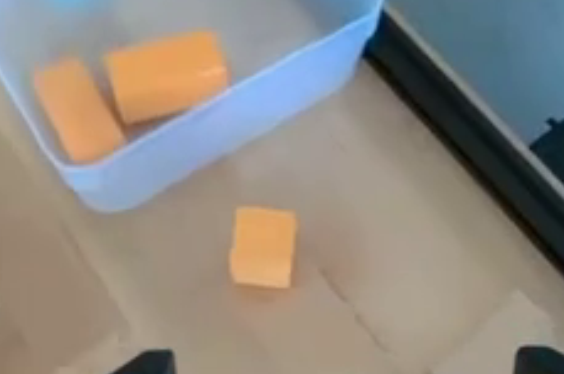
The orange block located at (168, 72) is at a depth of 43 centimeters.
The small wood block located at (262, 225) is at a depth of 39 centimeters.
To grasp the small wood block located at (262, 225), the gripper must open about 3 centimeters.
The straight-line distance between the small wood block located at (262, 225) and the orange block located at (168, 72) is 10 centimeters.
